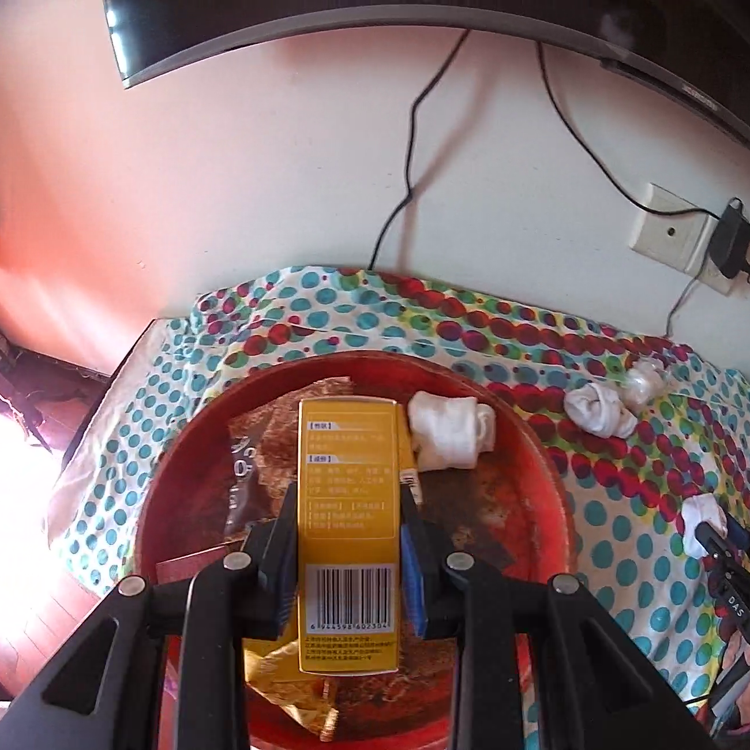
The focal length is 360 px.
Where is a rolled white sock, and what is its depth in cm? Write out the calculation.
Position in the image: (448, 433)
Endpoints: (450, 397), (455, 469)
Apparent span = sqrt((455 - 450)^2 + (469 - 397)^2) = 72 px
Physical span ≈ 5.5 cm
Depth = focal length * physical span / apparent span = 360 * 5.5 / 72 = 27.5 cm
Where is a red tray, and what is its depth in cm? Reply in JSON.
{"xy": [543, 461], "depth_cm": 23.7}
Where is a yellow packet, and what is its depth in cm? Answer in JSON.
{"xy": [290, 680], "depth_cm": 16.2}
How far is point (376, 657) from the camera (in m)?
0.083
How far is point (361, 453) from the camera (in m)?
0.104
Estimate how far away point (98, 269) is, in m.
0.590
